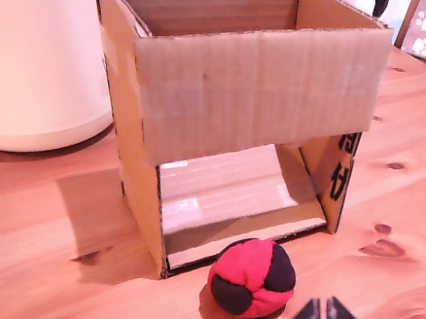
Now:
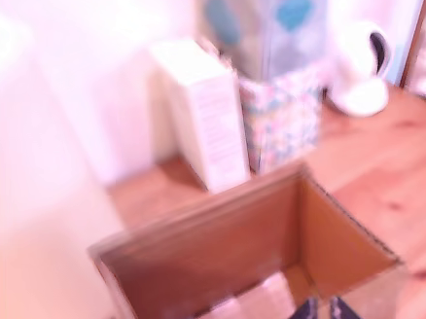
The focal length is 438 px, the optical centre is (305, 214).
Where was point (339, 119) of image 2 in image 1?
hidden
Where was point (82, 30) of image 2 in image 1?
out of view
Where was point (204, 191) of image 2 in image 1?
hidden
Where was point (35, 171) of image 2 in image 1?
out of view
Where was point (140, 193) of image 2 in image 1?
hidden
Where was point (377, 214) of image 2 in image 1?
hidden
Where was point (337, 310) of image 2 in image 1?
on the gripper
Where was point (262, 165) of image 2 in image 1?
hidden
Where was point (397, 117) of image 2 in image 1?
[389, 63]
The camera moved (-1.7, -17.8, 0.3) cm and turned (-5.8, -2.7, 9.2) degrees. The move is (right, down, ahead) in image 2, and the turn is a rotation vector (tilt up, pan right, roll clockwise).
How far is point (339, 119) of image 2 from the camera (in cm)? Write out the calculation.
Match in image 1: hidden, so can't triangulate
Estimated depth ~ 64.2 cm
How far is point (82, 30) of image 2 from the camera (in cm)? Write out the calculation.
Match in image 1: out of view, so can't triangulate
Estimated depth ~ 42.8 cm
